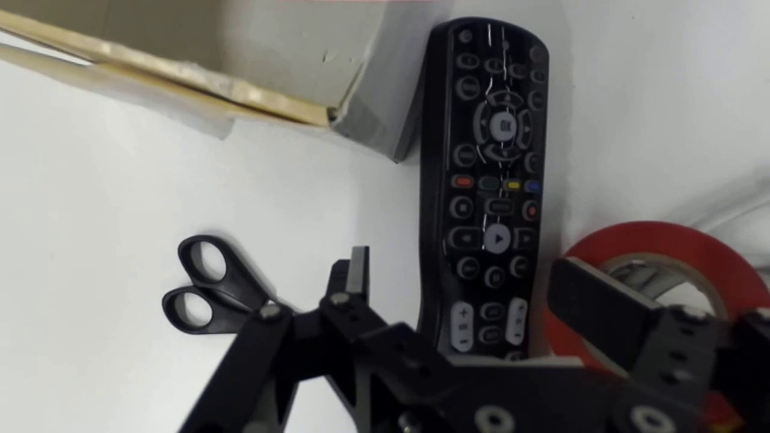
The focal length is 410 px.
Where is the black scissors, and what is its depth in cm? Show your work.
Position in the image: (234, 300)
Edges: (172, 323), (240, 257)
Span in pixels = sqrt((240 - 172)**2 + (323 - 257)**2) = 95 px
Actual span ~ 5.1 cm
Depth = focal length * actual span / span in pixels = 410 * 5.1 / 95 = 22.0 cm
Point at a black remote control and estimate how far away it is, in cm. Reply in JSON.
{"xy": [494, 199], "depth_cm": 14.8}
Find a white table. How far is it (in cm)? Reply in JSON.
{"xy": [108, 192], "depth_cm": 22.7}
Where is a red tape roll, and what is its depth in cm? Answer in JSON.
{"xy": [646, 238], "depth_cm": 14.9}
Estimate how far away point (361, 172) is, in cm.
19.5
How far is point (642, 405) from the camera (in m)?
0.073
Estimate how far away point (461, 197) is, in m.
0.147
